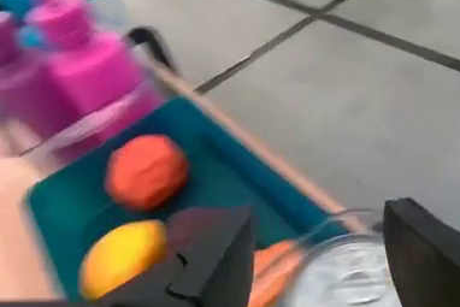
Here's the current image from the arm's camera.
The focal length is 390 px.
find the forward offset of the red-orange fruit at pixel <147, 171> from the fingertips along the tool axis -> 23.7 centimeters
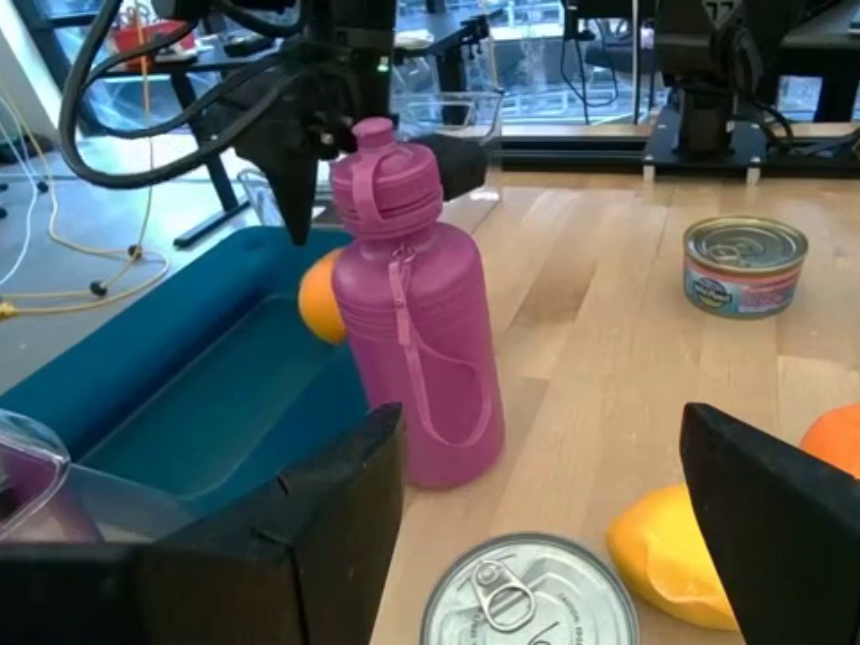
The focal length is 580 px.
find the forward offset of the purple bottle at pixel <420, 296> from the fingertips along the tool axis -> 14.8 centimeters
